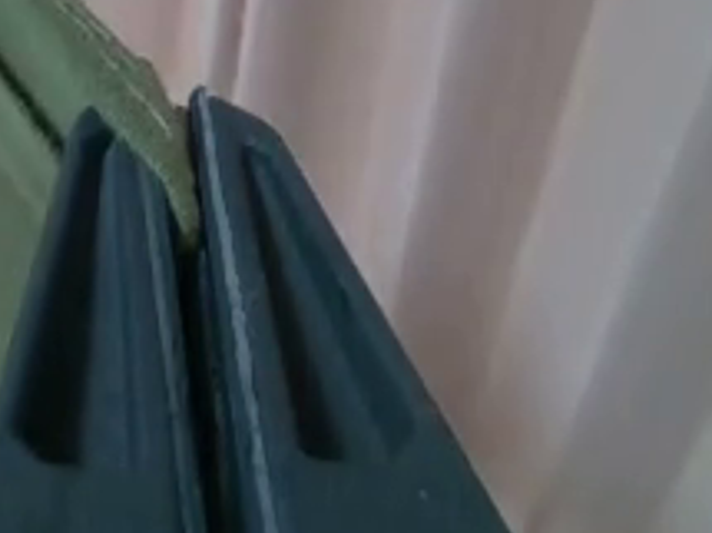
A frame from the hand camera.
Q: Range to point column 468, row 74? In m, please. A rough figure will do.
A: Point column 468, row 74 lies at roughly 0.87 m from the camera.
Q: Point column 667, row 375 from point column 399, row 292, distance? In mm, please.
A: The straight-line distance between point column 667, row 375 and point column 399, row 292 is 224 mm.
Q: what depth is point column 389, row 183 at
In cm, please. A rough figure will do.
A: Point column 389, row 183 sits 99 cm from the camera.
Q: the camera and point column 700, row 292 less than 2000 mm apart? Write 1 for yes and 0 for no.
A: 1
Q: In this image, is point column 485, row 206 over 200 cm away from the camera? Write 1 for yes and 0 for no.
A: 0
